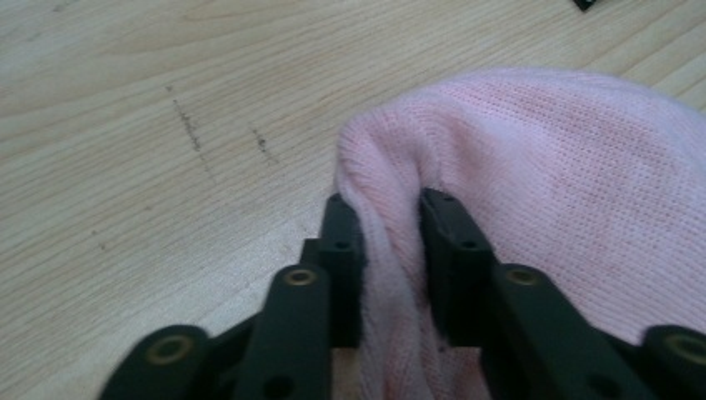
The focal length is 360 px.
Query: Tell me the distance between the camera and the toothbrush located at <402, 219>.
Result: I can't see the toothbrush here.
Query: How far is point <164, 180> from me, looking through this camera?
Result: It's roughly 12.9 centimeters from the lens.
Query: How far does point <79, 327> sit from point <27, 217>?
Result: My estimate is 4.3 centimeters.
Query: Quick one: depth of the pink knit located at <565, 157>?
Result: It's roughly 11.1 centimeters from the lens.
